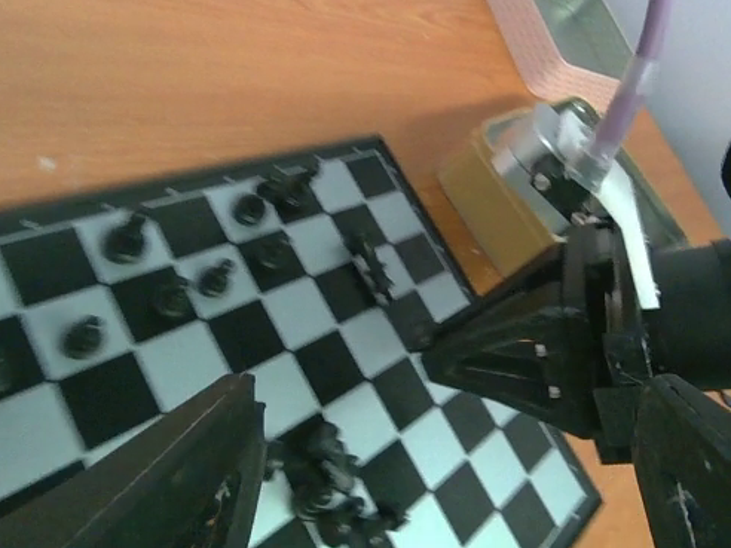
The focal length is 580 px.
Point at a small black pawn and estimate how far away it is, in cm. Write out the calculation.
Position in the image: (125, 242)
Edge pixels: (123, 263), (125, 222)
Size in pixels = sqrt((125 - 123)^2 + (263 - 222)^2) = 41 px
Real size ≈ 1.9 cm
Distance = focal length * real size / size in pixels = 580 * 1.9 / 41 = 26.9 cm
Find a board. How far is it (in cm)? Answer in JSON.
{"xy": [485, 480], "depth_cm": 31.7}
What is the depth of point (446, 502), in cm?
29.7
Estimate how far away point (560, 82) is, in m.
0.591
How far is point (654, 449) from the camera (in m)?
0.087
